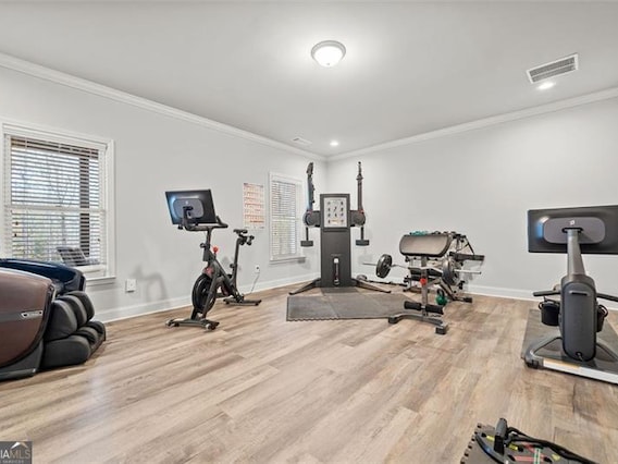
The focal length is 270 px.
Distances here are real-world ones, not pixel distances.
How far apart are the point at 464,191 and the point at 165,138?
439 cm

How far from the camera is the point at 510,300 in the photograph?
377 cm

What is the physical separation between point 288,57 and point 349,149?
318 centimetres

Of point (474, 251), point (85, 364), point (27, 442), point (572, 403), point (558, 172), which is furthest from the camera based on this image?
point (474, 251)

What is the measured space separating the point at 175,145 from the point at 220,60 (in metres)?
1.46

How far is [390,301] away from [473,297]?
4.24 feet

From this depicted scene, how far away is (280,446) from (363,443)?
0.37 metres

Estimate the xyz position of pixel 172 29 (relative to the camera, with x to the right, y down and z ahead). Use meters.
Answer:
(-1.09, -1.61, 2.21)

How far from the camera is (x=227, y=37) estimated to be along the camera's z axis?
2290 millimetres

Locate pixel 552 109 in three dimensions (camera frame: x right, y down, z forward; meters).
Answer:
(3.18, -1.60, 3.54)

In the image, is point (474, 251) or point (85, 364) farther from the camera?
point (474, 251)

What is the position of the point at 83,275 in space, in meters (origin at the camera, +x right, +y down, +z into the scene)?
(-2.15, 0.41, 2.63)

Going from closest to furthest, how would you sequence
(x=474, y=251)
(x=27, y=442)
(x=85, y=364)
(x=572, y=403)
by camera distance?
(x=27, y=442)
(x=572, y=403)
(x=85, y=364)
(x=474, y=251)

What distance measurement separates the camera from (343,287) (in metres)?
4.63

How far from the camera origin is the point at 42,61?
259 centimetres

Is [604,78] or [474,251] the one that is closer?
[604,78]

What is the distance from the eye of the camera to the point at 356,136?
480 centimetres

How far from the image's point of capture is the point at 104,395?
161cm

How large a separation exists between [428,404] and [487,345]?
114 centimetres

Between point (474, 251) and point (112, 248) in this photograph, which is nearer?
point (112, 248)

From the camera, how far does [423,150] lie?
473 cm

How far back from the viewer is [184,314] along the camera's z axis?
10.9 feet

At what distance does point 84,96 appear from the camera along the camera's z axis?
2942 mm
